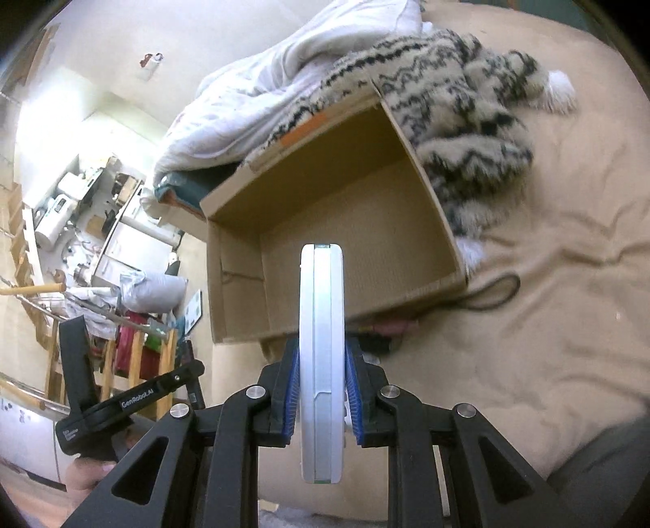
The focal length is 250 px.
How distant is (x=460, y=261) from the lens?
149 millimetres

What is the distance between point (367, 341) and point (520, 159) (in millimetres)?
247

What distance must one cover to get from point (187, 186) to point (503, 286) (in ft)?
2.384

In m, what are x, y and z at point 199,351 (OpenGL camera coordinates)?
(-0.787, -0.440, -1.405)

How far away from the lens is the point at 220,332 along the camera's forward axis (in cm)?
29.9

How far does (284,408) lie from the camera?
73 millimetres

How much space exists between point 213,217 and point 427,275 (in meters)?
0.297

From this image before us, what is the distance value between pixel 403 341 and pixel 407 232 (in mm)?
122

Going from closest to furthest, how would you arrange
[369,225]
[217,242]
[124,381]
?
[369,225] < [217,242] < [124,381]

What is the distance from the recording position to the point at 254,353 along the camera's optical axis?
1.210ft

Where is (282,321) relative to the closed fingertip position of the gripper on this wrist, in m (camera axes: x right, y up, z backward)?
(-0.060, -0.021, -0.229)

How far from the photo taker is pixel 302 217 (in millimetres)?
367

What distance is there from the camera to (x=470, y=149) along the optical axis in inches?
7.89

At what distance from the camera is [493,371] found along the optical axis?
0.576ft

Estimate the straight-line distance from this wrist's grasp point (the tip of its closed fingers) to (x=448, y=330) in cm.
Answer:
15.0

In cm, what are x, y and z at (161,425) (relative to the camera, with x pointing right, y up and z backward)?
(-4.8, -4.3, -5.3)

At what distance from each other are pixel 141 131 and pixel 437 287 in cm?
401.7

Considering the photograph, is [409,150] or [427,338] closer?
[409,150]

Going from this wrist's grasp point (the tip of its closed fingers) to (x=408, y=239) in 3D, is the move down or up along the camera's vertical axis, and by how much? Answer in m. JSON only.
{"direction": "up", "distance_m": 0.084}

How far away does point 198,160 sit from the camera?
54.9cm

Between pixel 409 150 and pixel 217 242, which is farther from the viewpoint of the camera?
pixel 217 242

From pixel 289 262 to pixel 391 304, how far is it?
0.735 ft

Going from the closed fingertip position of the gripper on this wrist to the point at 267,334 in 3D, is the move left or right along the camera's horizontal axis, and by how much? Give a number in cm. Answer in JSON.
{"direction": "left", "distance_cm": 5.6}

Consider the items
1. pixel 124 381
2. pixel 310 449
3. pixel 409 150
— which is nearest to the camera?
pixel 310 449

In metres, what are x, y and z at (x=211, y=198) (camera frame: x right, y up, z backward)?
(-0.178, 0.133, -0.357)

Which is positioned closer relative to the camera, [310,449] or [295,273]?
[310,449]

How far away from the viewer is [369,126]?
22.4 centimetres
